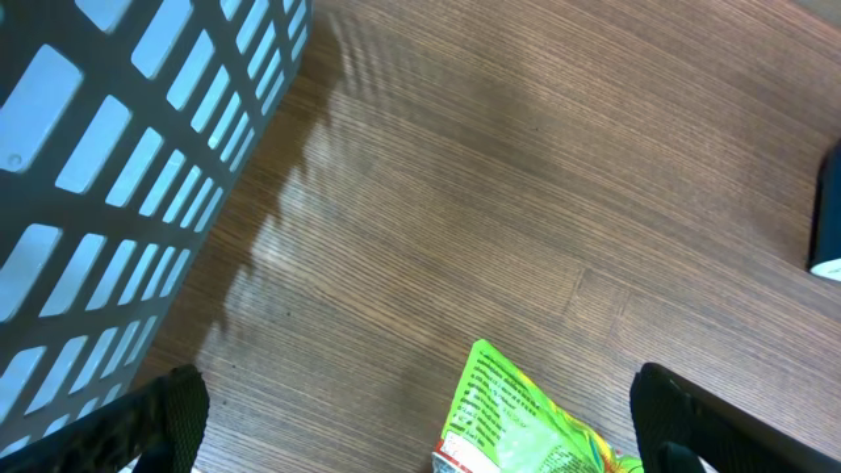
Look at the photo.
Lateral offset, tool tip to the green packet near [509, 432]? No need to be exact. 5 cm to the right
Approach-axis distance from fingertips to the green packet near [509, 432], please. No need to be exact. 10 cm
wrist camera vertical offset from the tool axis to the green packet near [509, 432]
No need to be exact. 14 cm down
